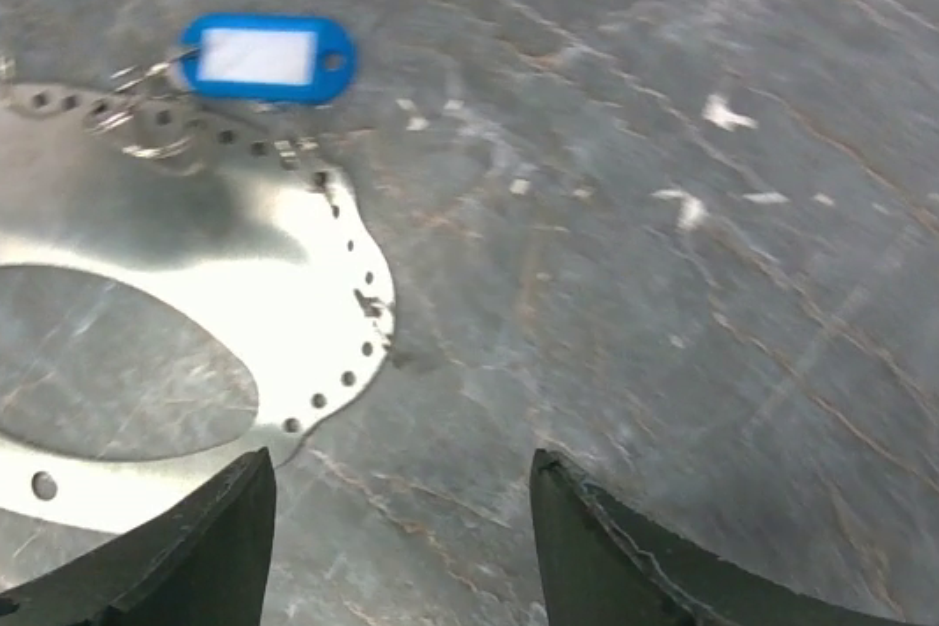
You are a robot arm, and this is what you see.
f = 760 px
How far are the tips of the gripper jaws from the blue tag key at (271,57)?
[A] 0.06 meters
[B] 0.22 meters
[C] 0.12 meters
[C] 0.12 meters
